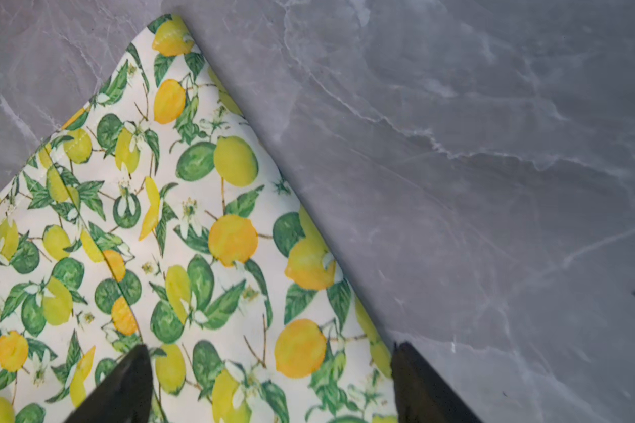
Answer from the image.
fingertips → the lemon-print skirt = 12cm.
